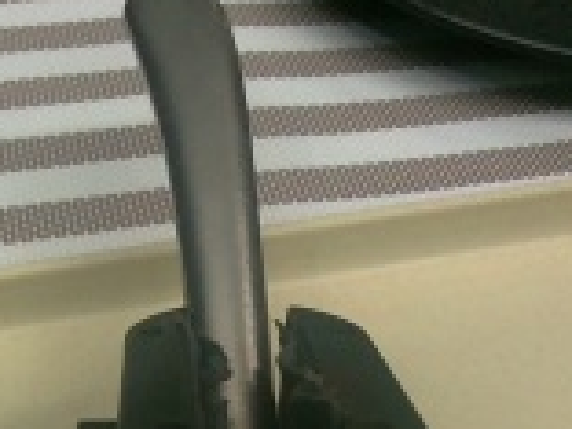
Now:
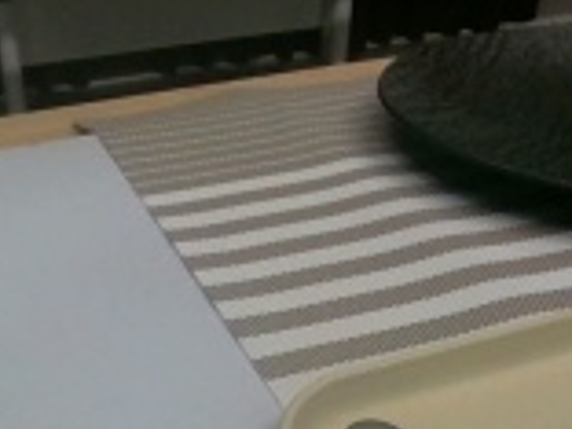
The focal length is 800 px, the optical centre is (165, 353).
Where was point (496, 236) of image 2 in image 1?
[310, 62]
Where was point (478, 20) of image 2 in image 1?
out of view
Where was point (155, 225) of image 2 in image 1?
out of view
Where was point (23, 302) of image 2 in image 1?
out of view
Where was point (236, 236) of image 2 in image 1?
out of view
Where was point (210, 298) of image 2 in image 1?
out of view
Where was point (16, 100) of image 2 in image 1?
out of view
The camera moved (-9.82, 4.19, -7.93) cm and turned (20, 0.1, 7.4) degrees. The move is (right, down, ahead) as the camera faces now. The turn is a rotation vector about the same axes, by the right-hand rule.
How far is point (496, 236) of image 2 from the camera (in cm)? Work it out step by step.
Same point in image 1: (310, 62)
Lens distortion: small
With the camera's turn undone = (310, 62) rotated by (-20, -0.1, -7.4) degrees = (281, 338)
Shift in x = 281 - 496 = -215 px
Pixels from centre = 281 - 165 = 116 px
Depth = (focal length * move right - pixels from centre * move ahead) / shift = (800 * (-9.82) - 116 * (-7.93)) / (-215) = (-7856 - (-919.88)) / (-215) = -6936.12 / (-215) = 32.3 cm
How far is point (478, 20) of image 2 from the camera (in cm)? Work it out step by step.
Same point in image 1: out of view, so can't triangulate
Estimated depth: about 244.0 cm
